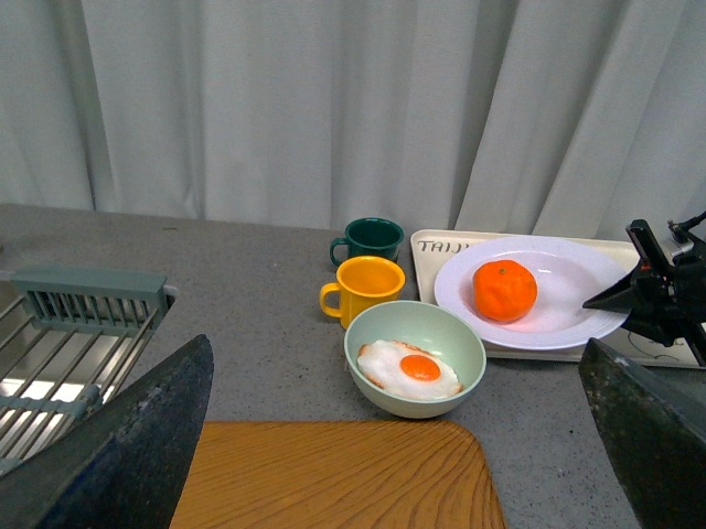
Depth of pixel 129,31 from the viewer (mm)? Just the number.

566

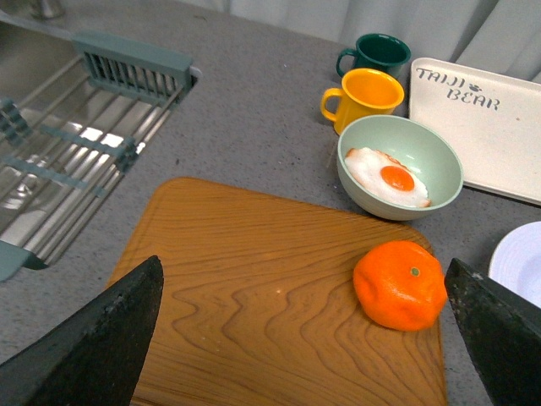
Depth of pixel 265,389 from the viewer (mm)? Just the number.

257

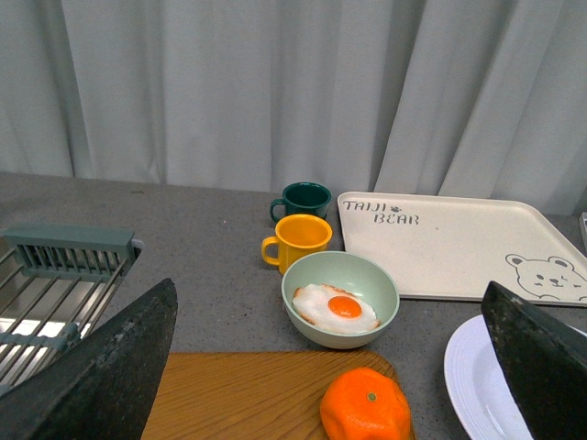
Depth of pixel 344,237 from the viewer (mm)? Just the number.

580

